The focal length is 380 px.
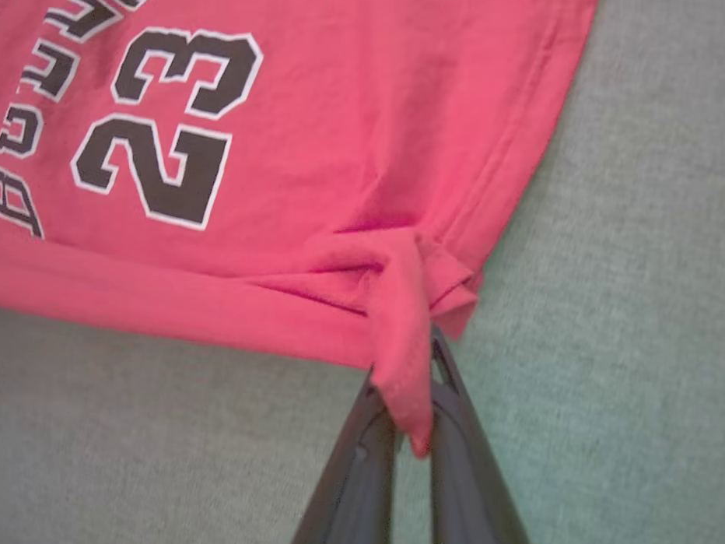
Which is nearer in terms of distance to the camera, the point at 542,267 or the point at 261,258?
the point at 542,267

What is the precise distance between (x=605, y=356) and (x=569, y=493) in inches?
1.97

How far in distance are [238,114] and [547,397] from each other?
0.565 feet

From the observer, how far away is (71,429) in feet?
0.604

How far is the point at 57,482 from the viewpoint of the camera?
0.185 meters

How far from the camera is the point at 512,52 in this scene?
15.0cm

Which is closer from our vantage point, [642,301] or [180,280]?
[642,301]

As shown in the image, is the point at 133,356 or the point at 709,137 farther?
the point at 133,356

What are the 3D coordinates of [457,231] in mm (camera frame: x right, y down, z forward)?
(34, -15, 136)

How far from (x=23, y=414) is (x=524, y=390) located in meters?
0.234

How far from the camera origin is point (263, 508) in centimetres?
15.1

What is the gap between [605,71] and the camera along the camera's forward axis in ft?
0.479

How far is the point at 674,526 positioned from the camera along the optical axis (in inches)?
4.29

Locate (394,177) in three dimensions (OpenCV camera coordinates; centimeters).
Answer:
(1.2, -3.5, 14.6)

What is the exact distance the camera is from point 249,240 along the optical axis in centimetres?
16.4

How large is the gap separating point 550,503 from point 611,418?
0.122 feet

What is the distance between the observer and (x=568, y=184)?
13.9 cm

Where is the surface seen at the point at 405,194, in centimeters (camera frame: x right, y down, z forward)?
(1.7, -2.9, 14.7)

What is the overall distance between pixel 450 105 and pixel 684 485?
162 mm

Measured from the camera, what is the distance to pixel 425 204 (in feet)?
0.480

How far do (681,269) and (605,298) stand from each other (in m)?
0.029
